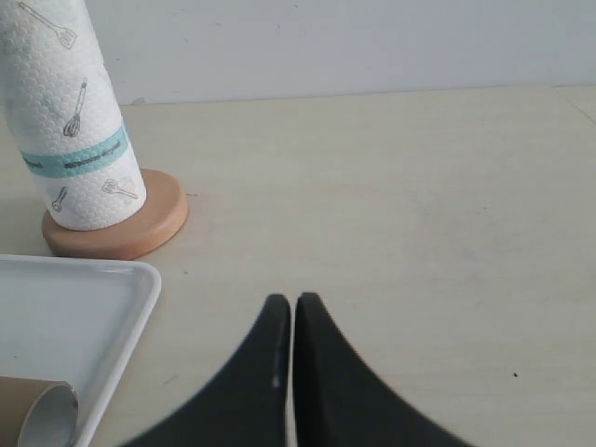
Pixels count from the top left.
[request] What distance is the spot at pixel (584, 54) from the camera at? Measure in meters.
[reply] 0.627 meters.
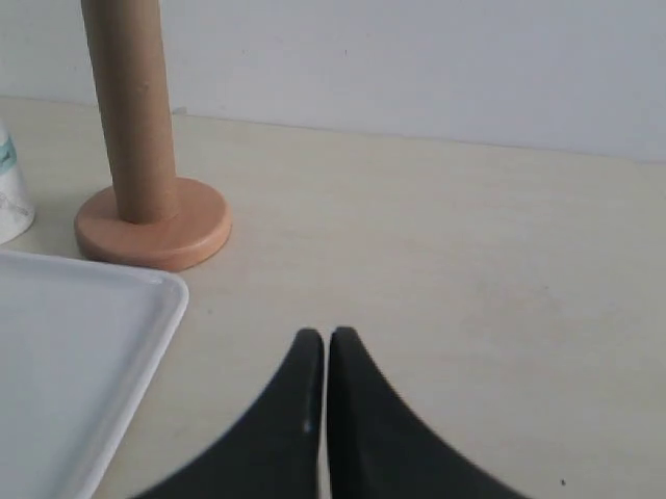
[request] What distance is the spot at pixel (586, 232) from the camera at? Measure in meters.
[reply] 0.510 meters.
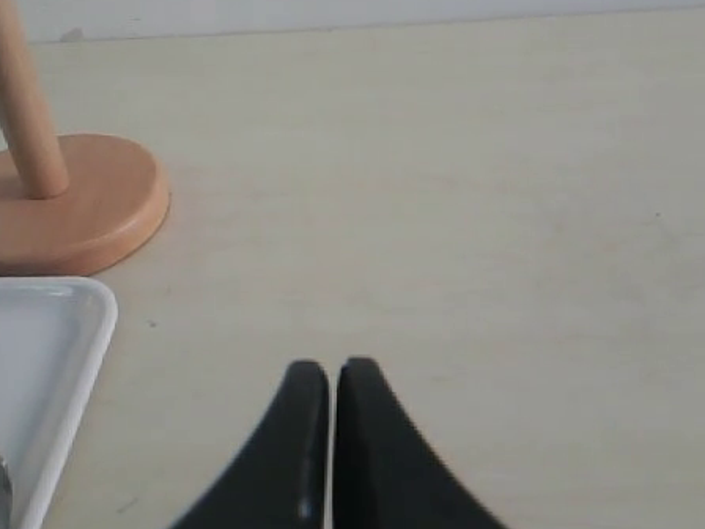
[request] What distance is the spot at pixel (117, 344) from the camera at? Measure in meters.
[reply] 0.372 meters.
